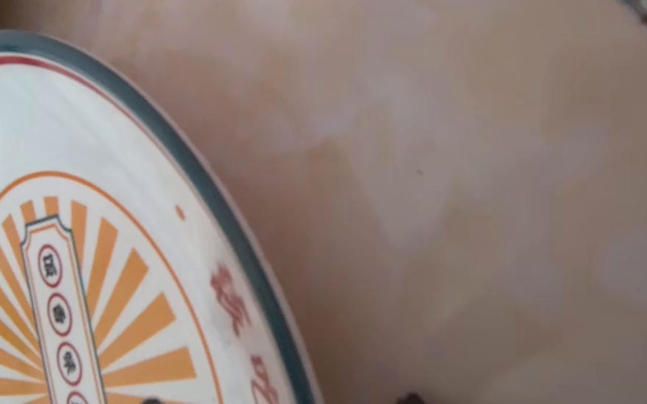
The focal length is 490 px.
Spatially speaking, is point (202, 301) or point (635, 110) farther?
point (202, 301)

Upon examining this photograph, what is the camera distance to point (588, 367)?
0.087m

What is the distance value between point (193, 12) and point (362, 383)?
0.293 ft

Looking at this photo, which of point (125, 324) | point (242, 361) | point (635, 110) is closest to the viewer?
point (635, 110)

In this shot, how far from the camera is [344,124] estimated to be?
0.101 m

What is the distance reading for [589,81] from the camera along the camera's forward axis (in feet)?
0.263

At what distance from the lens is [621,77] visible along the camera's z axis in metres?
0.078

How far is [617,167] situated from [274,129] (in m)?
0.064

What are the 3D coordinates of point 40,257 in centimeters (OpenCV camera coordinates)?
(-9.2, 1.7, 15.4)

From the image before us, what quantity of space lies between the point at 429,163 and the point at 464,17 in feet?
0.083

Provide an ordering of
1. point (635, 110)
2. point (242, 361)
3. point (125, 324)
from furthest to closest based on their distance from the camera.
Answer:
point (125, 324) > point (242, 361) > point (635, 110)

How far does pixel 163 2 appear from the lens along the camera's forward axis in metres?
0.120

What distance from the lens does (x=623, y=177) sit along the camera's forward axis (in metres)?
0.080

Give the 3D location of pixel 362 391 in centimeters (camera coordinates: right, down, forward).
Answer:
(0.8, 3.7, 10.9)

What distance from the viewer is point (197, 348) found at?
122 mm

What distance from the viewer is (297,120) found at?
10.6 centimetres

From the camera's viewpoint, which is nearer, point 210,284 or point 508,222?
point 508,222

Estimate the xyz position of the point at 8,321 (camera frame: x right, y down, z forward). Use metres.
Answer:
(-0.111, 0.039, 0.167)

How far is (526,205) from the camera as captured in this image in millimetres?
87

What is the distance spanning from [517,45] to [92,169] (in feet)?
0.346

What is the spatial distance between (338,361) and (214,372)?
32 mm

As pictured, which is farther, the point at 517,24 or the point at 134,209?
the point at 134,209

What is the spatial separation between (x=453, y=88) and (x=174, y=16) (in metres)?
0.073
